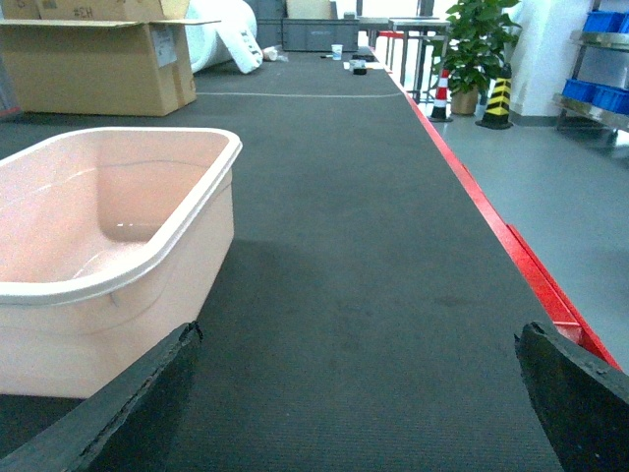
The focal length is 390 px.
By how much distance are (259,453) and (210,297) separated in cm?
19.9

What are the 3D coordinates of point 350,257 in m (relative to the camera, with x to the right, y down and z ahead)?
(0.040, 0.016, 0.530)

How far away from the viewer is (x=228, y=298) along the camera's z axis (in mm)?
451

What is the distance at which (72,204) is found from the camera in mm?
487

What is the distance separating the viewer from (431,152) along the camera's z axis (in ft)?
3.021

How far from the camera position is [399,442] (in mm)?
307

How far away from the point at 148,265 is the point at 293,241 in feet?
1.043

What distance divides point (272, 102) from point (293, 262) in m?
0.998

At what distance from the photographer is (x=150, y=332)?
304mm

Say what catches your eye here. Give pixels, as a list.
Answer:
- cardboard carton [99, 59]

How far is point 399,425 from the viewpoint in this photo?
12.53 inches

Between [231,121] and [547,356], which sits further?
[231,121]

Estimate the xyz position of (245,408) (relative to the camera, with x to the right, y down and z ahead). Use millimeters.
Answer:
(-64, 138, 331)

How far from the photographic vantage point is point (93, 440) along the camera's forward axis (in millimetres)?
65

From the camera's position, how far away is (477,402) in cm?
33.6

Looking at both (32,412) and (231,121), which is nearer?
(32,412)

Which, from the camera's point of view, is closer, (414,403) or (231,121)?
(414,403)

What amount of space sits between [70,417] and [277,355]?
0.319 meters
